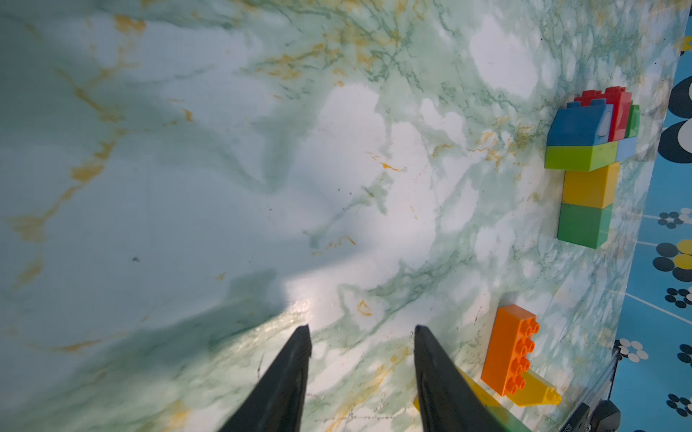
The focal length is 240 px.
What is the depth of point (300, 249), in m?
0.106
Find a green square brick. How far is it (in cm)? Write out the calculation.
Location: (570, 158)
Edge pixels: (545, 160), (616, 155)
Size in pixels = √((616 − 545)² + (160 − 155)²) = 71 px
Actual size ≈ 6.5 cm
Distance = focal length × actual size / size in pixels = 240 × 6.5 / 71 = 22.0 cm
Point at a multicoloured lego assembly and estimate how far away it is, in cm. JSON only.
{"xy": [594, 129], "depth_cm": 18.6}
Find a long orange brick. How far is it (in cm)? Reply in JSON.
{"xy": [515, 327], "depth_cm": 20.1}
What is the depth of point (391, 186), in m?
0.128
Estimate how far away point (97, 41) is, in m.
0.066
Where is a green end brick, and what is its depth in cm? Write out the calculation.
Location: (585, 222)
Edge pixels: (581, 245), (586, 206)
Size in pixels = √((586 − 581)² + (245 − 206)²) = 39 px
Actual size ≈ 3.7 cm
Distance = focal length × actual size / size in pixels = 240 × 3.7 / 39 = 22.8 cm
